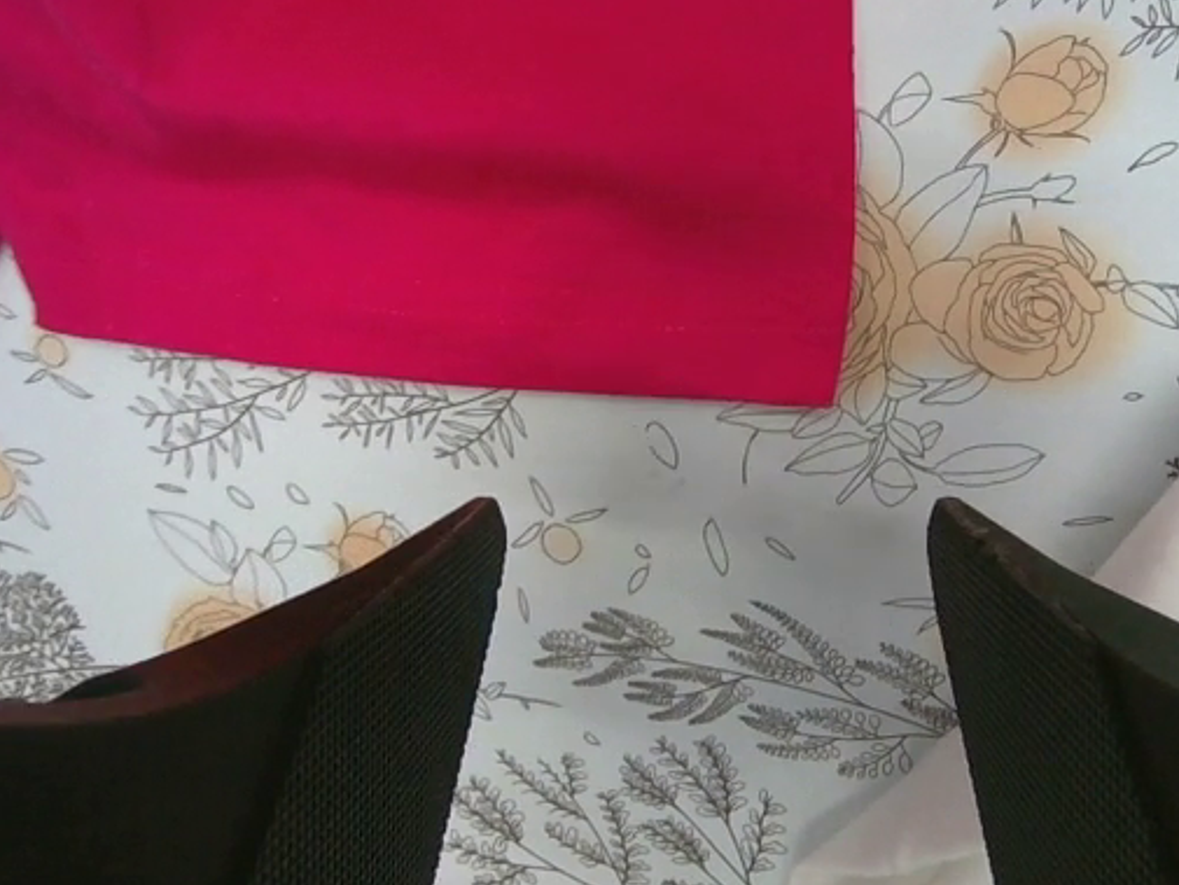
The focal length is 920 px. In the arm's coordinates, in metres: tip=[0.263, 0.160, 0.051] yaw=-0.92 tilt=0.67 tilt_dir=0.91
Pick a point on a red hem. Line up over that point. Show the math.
Red hem: at (447, 372)
Where the gripper would land: (755, 451)
Offset right in the image ≈ -0.066 m
Offset up in the image ≈ 0.014 m
Image right, in the arm's axes = (cos(yaw), sin(yaw)) = (cos(-0.92), sin(-0.92)) = (0.606, -0.796)
Image up, in the arm's axes = (-sin(yaw), cos(yaw)) = (0.796, 0.606)
Move = offset right * image right + offset up * image up = -0.066 * (0.606, -0.796) + 0.014 * (0.796, 0.606) = (-0.029, 0.061) m
Goal = tip + move = (0.263, 0.160) + (-0.029, 0.061) = (0.234, 0.221) m
Length of the move = sqrt((-0.029)^2 + 0.061^2) = 0.068 m
Lined up already (within 0.02 m)? 0.068 >= 0.02, so no
